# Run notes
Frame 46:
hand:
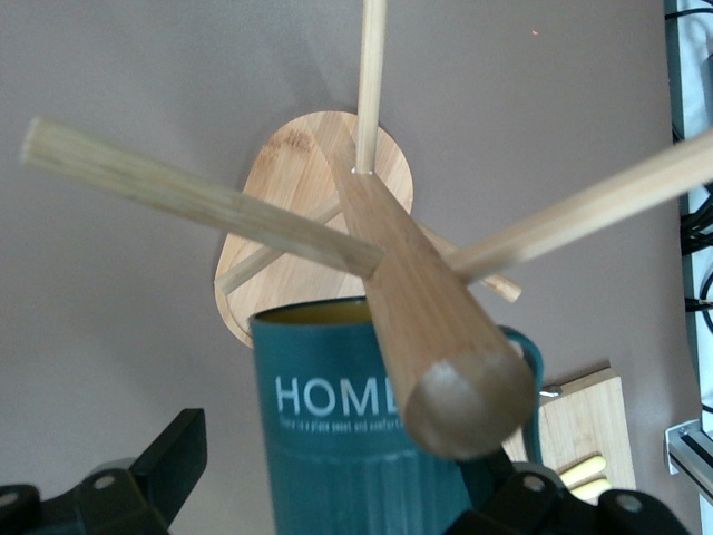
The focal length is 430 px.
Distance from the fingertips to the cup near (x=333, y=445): 39 millimetres.
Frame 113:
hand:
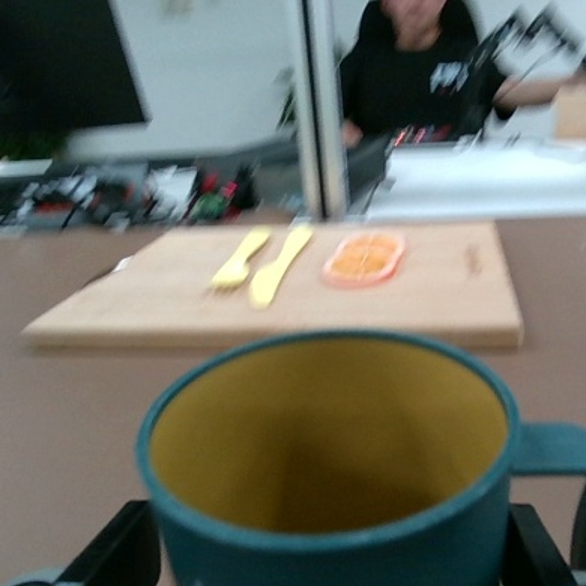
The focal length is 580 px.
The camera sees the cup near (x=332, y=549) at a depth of 93 millimetres.
